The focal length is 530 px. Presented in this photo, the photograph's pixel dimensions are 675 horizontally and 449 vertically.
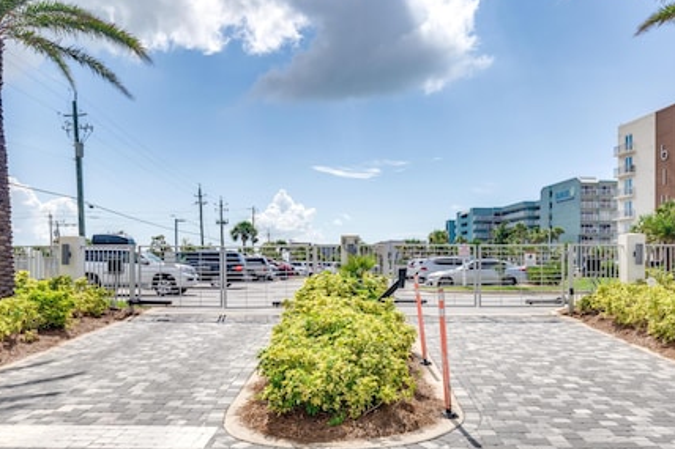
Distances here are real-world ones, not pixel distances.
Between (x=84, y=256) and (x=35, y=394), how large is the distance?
9.21m

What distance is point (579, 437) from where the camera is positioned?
5.06 meters

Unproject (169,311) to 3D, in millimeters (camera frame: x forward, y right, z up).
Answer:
(15594, -4996, -2607)

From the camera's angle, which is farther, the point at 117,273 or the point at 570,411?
the point at 117,273

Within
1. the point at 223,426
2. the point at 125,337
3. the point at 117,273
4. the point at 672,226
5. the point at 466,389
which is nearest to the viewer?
the point at 223,426

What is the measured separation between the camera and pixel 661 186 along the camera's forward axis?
57.8 metres

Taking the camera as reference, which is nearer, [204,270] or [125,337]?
[125,337]

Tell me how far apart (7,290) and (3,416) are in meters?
7.21

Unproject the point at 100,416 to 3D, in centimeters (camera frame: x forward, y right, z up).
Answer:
(583, -268, -218)

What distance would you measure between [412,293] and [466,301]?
3328mm

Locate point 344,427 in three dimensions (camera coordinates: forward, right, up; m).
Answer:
(5.11, 0.07, -2.03)

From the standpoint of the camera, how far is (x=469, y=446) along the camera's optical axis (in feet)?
15.8

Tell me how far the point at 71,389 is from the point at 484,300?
13.5 m

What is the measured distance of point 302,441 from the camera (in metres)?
4.89

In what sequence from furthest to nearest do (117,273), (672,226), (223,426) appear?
(672,226), (117,273), (223,426)

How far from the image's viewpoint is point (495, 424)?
545 cm

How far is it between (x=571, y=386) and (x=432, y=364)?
2059mm

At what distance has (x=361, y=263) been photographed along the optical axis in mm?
11003

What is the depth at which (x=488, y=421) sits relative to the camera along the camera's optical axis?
5.55 meters

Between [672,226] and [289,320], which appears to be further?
[672,226]

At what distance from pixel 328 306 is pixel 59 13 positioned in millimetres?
11492

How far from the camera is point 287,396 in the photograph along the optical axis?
5.20 metres

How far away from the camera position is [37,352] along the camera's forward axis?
9684 mm
